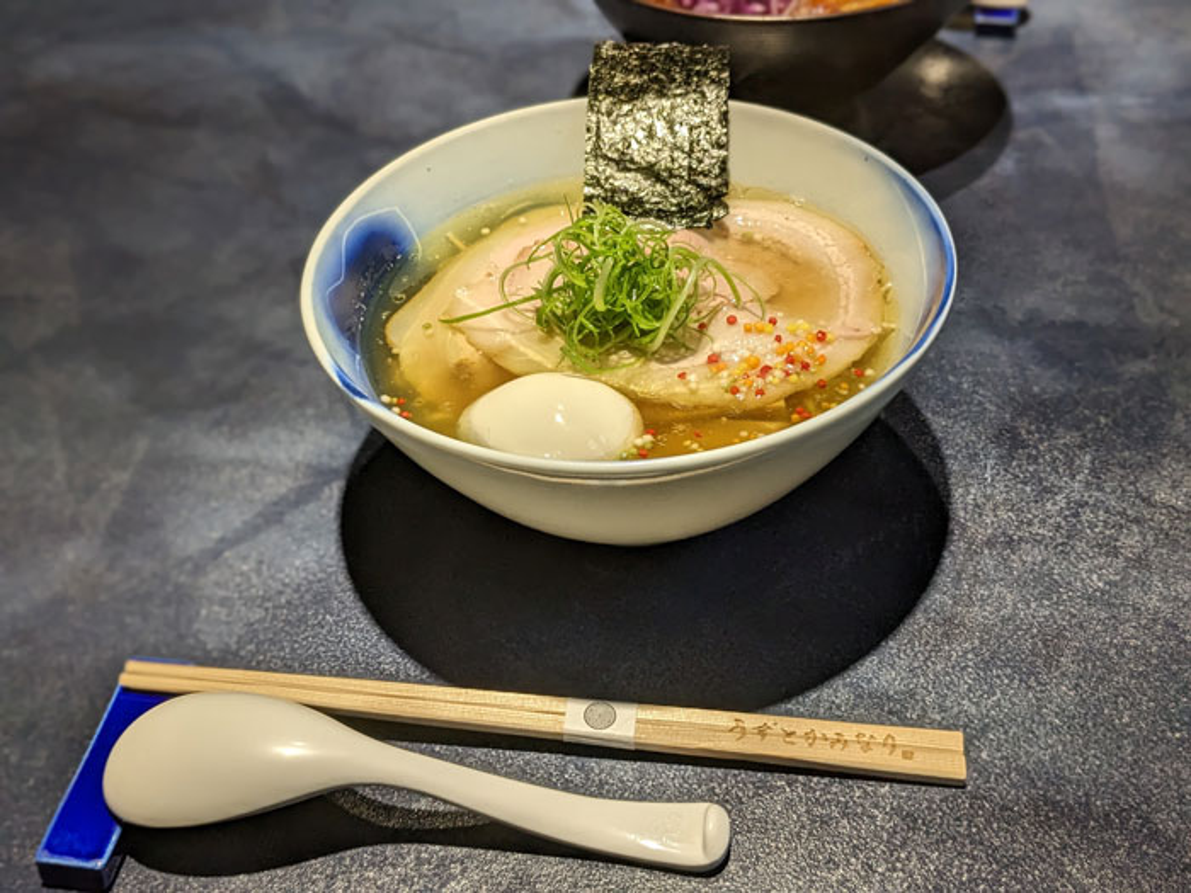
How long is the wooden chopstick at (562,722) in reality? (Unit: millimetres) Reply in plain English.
I'd guess 234 mm.

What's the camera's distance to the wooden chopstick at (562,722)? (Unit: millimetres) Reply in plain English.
It's about 386 mm away.

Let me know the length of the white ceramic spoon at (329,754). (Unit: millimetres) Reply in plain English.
166 mm, roughly.

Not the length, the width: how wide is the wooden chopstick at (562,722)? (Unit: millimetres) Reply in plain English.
Looks like 11 mm.

